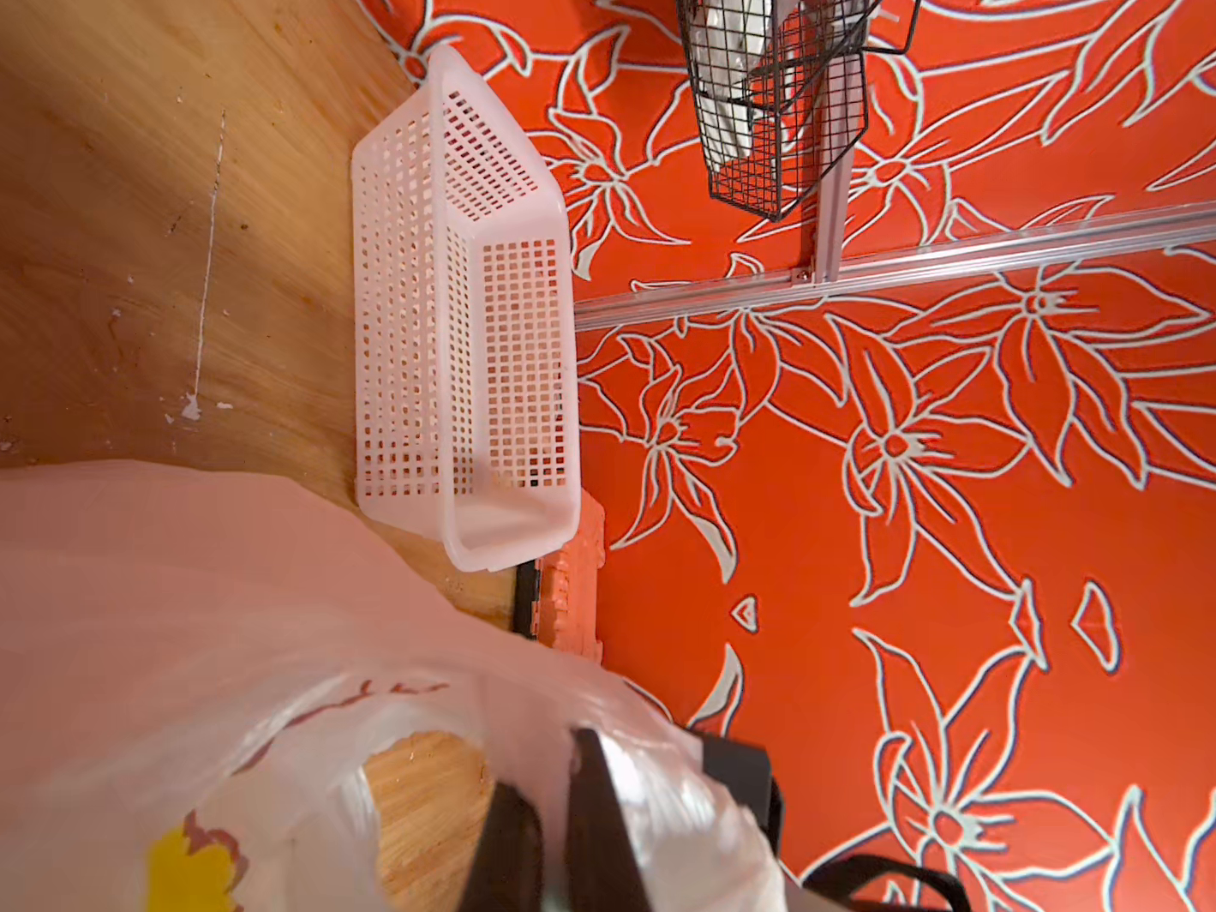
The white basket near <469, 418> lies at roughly 60 centimetres from the camera.
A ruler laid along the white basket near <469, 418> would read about 35 centimetres.
